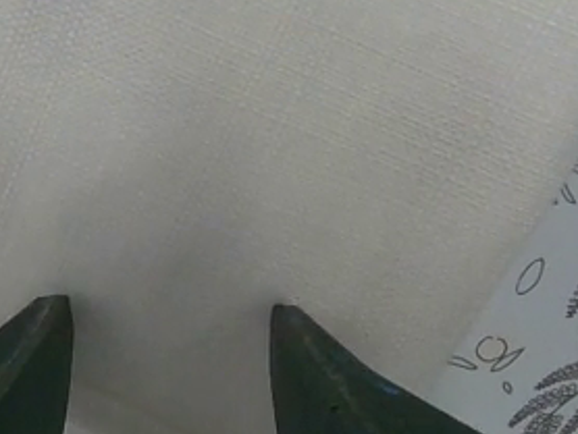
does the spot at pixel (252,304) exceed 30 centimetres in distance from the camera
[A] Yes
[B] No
[B]

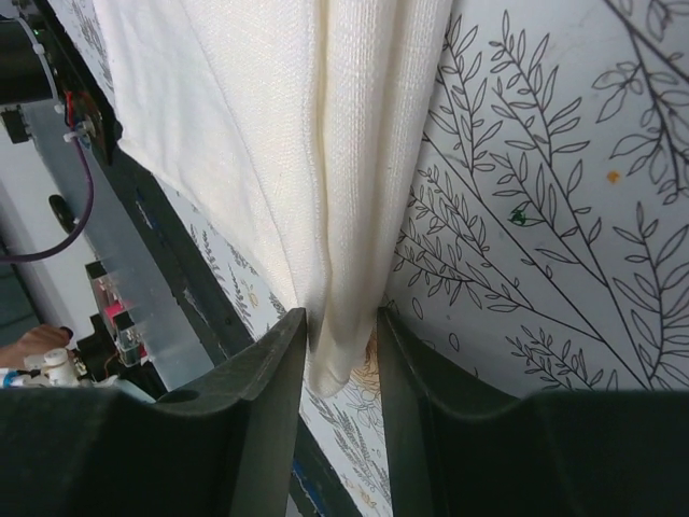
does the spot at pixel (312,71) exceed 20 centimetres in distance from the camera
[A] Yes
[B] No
[B]

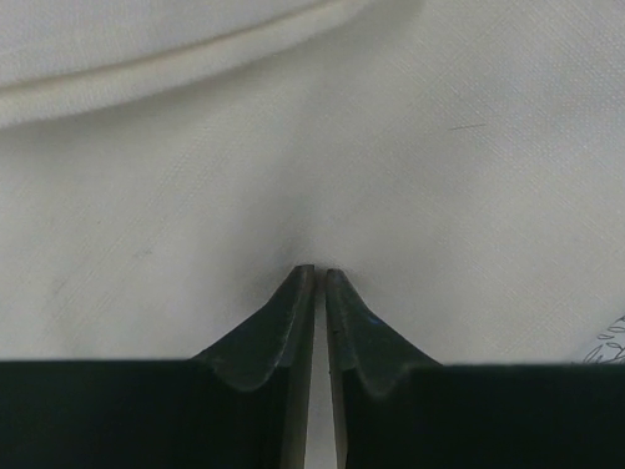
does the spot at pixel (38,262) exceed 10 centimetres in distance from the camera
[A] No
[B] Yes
[B]

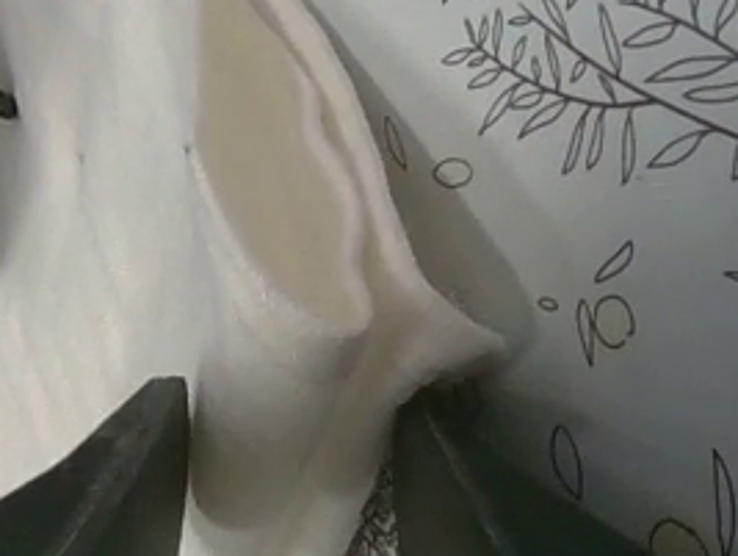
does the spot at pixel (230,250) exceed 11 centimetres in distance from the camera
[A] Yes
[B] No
[A]

